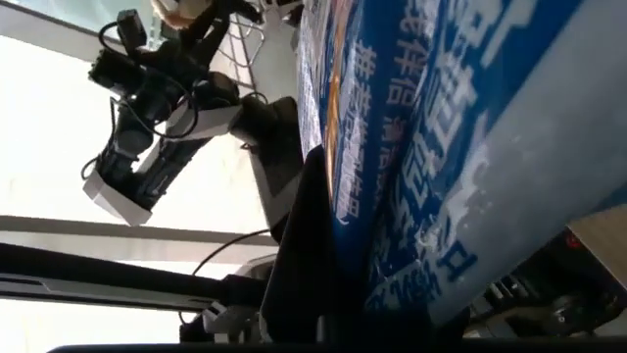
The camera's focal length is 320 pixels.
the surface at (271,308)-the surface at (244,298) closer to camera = the surface at (271,308)
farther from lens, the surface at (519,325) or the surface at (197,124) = the surface at (519,325)
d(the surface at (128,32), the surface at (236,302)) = 15.4 in
